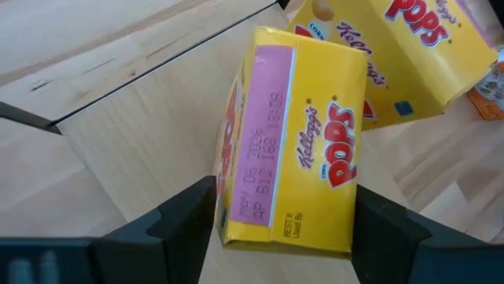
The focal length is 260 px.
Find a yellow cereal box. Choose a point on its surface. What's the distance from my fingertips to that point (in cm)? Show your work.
Where the fingertips would meet: at (277, 188), depth ≈ 11.0 cm
Yellow cereal box: at (286, 162), depth ≈ 8.1 cm
Forward = object depth - fingertip depth = 8.1 - 11.0 = -2.9 cm
Right of the fingertips ≈ 0.0 cm
Down from the fingertips ≈ -1.3 cm
Straight-line distance = sqrt(forward^2 + right^2 + down^2) = sqrt((-2.9)^2 + 0.0^2 + (-1.3)^2) = 3.2 cm
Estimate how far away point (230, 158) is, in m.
0.096
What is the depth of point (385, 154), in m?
0.287
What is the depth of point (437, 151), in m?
0.307
